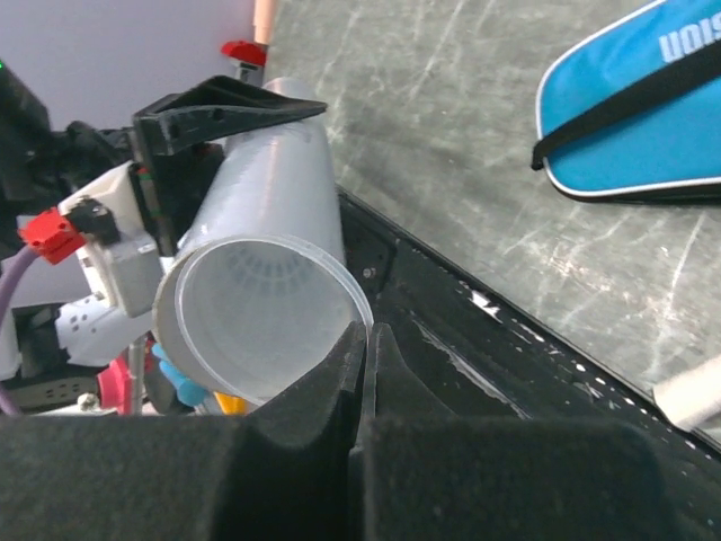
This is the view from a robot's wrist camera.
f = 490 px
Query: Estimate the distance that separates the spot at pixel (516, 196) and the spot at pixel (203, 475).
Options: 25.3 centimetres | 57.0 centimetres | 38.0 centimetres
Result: 38.0 centimetres
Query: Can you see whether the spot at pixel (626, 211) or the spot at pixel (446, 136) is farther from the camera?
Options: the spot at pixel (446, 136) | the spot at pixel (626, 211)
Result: the spot at pixel (446, 136)
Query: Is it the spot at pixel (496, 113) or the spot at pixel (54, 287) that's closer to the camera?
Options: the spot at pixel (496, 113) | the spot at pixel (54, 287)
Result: the spot at pixel (496, 113)
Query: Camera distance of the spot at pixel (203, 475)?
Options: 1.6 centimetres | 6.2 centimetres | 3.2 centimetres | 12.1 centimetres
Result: 3.2 centimetres
